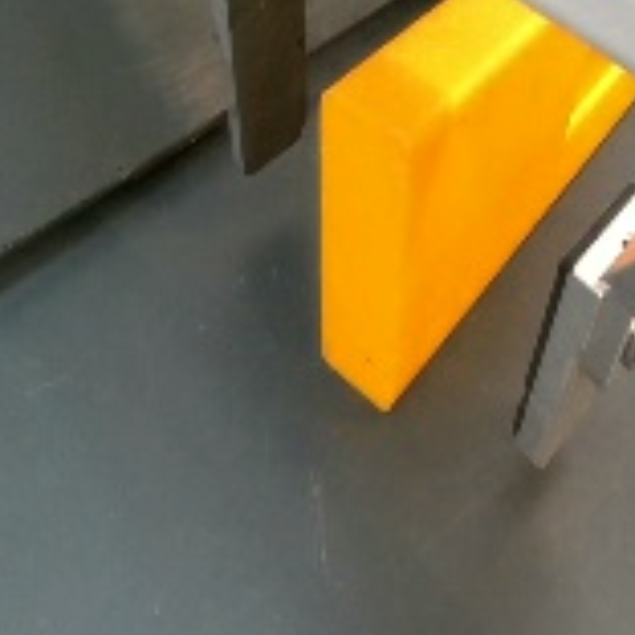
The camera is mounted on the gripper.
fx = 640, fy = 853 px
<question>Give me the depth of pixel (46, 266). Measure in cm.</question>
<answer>I'd estimate 17.1cm.</answer>
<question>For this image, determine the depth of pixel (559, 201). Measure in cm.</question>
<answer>Pixel (559, 201) sits about 18.6cm away.</answer>
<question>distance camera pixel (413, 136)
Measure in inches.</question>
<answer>Approximately 4.3in.</answer>
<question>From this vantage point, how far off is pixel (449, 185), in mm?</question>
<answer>Close to 124mm.</answer>
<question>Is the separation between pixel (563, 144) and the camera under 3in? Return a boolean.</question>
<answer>False</answer>
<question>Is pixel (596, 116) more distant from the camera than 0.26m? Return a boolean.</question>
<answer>False</answer>
